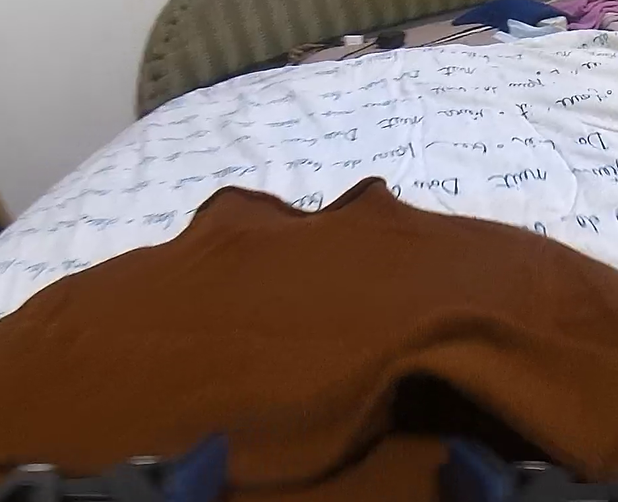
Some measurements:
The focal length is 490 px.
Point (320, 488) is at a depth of 162 mm.
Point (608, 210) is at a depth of 263 mm.
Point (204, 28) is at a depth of 1161 mm.
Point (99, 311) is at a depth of 315 mm.
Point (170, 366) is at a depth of 245 mm.
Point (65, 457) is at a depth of 203 mm.
